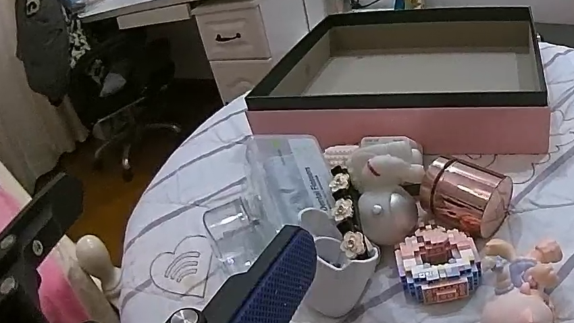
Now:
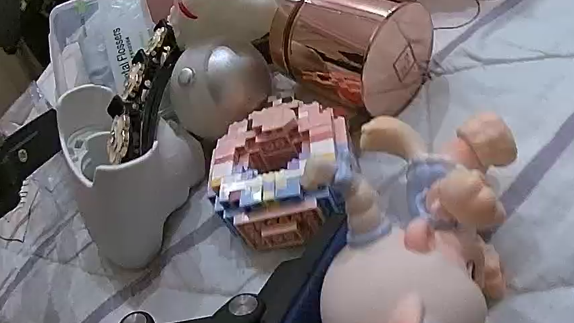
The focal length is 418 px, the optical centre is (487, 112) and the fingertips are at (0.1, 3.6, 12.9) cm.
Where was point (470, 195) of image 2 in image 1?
[547, 273]
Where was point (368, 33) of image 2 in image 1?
[485, 195]
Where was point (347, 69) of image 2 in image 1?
[469, 211]
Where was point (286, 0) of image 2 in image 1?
[431, 168]
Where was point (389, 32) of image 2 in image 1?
[496, 194]
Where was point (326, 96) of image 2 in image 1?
[454, 224]
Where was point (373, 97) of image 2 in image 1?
[483, 226]
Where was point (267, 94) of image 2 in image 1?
[415, 219]
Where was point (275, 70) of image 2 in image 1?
[418, 205]
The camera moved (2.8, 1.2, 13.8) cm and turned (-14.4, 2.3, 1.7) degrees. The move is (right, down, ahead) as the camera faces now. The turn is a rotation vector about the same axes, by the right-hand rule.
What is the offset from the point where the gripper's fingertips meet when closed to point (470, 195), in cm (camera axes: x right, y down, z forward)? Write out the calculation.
Match in image 1: (547, 273)
Lens distortion: too large to triangulate
Depth ≈ 9.2 cm
Right of the camera = (x - centre x) * depth / focal length = (470 - 487) * 9.2 / 418 = -0.4 cm
Down from the camera = (y - centre y) * depth / focal length = (195 - 112) * 9.2 / 418 = 1.8 cm
From the fingertips = (right, down, depth) - fingertips = (-0.4, 1.8, 9.2) - (0.1, 3.6, 12.9) = (-0.5, -1.8, -3.7) cm
Between the fingers? no
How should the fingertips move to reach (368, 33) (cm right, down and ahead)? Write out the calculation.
Match in image 1: (485, 195)
Lens distortion: small
Corrected for the turn = (485, 195) rotated by (14.4, -2.3, -1.7) degrees = (469, 89)
Disparity in x = 469 - 368 = 101 px
Pixels from centre = 469 - 487 = -18 px
Depth = (focal length * move right - pixels from centre * move ahead) / disparity = (418 * 2.8 - (-18) * 13.8) / 101 = (1170.4 - (-248.4)) / 101 = 1418.8 / 101 = 14.0 cm
Right of the camera ≈ -4.2 cm
Down from the camera ≈ -2.8 cm
From the fingertips = (right, down, depth) - fingertips = (-4.2, -2.8, 14.0) - (0.1, 3.6, 12.9) = (-4.3, -6.4, 1.1) cm
Between the fingers? no
